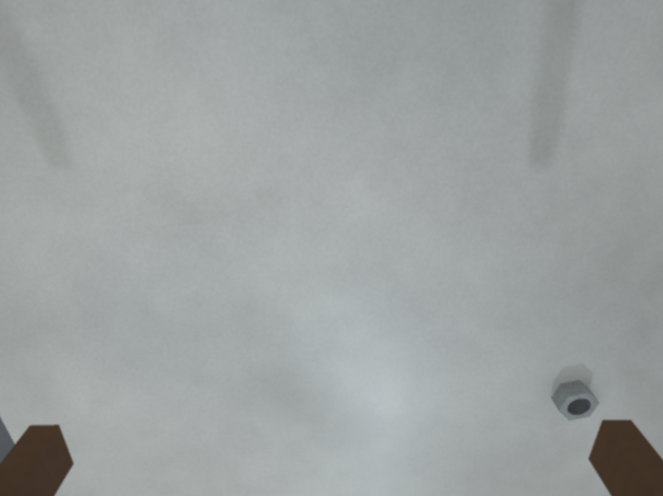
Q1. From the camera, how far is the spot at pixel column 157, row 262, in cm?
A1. 10.5 centimeters

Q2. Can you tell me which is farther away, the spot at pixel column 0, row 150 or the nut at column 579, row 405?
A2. the nut at column 579, row 405

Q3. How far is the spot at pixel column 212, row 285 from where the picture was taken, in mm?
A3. 108 millimeters

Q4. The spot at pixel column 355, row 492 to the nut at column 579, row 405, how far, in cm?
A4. 7.6 centimeters

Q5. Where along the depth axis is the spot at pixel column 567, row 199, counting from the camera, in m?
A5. 0.098 meters

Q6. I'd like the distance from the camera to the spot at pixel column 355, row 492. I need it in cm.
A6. 14.6 centimeters

